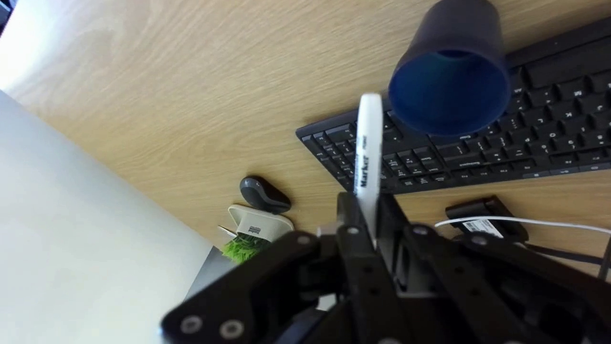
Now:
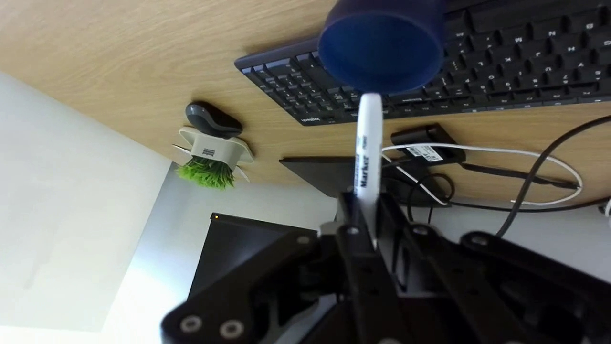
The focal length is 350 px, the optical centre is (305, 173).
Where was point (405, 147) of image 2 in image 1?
[460, 221]
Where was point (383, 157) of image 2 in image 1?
hidden
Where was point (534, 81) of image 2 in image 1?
[599, 138]
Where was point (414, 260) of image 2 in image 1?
on the gripper
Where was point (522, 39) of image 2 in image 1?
[581, 92]
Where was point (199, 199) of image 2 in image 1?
hidden
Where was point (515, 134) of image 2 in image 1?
[582, 208]
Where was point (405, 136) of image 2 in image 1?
[461, 209]
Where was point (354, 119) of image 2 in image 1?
[407, 188]
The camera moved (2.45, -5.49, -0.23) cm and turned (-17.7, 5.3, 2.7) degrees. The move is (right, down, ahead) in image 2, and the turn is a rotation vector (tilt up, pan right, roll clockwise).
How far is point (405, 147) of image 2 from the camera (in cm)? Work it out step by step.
In image 1: (460, 221)
Lens distortion: small
With the camera's turn undone = (460, 221) rotated by (17.7, -5.3, -2.7) degrees = (423, 106)
Shift in y = 106 - 147 = -41 px
Pixels from centre = 106 - 173 = -67 px
Depth = (focal length * move down - pixels from centre * move ahead) / shift = (350 * (-5.49) - (-67) * (-0.23)) / (-41) = (-1921.5 - 15.41) / (-41) = -1936.91 / (-41) = 47.2 cm
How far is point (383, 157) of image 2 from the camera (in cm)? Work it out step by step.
In image 1: hidden, so can't triangulate
Depth ~ 56.3 cm
